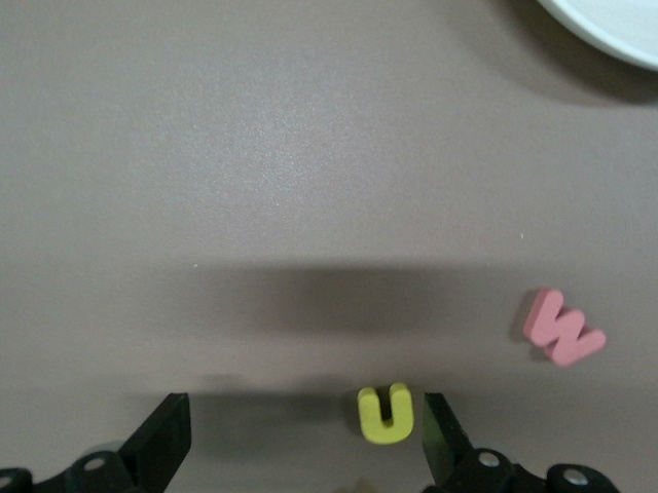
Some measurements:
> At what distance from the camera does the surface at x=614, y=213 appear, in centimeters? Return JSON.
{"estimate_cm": 17.7}
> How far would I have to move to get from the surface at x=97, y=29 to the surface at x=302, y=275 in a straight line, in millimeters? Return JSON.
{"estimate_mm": 133}
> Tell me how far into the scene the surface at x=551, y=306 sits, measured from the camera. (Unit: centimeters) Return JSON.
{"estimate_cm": 17.3}
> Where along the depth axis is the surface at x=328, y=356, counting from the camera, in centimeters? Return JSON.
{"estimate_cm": 17.9}
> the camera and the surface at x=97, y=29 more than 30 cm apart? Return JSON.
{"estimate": false}
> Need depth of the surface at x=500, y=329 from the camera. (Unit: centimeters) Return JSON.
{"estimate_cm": 18.0}
